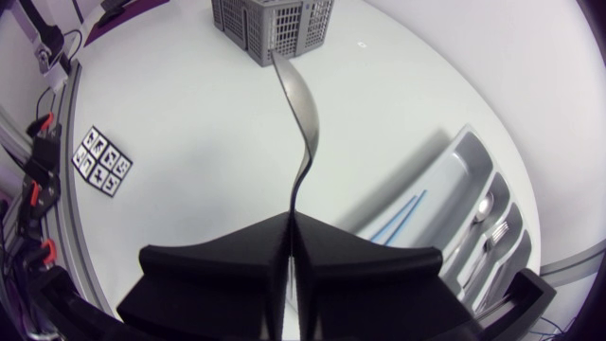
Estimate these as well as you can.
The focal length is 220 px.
Prompt: In this picture, how far from the camera is the spot at (265, 80) (inches)? Answer in a sentence.
Response: In camera coordinates, the spot at (265, 80) has a depth of 12.7 inches.

Prompt: The spot at (258, 152) or the spot at (437, 50): which one is nearer the camera? Answer in a sentence.
Response: The nearer to the camera, of the spot at (258, 152) and the spot at (437, 50), is the spot at (258, 152).

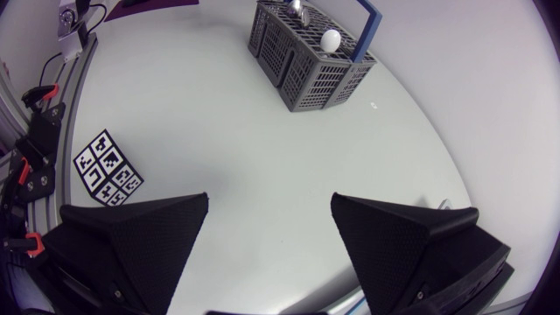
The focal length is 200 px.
Prompt: In this picture, how far from the camera is the spot at (341, 150) (inches)? Answer in a sentence.
Response: In camera coordinates, the spot at (341, 150) has a depth of 12.7 inches.

Prompt: The spot at (262, 107) or the spot at (263, 238): which one is nearer the camera? Answer in a sentence.
Response: The nearer to the camera, of the spot at (262, 107) and the spot at (263, 238), is the spot at (263, 238).

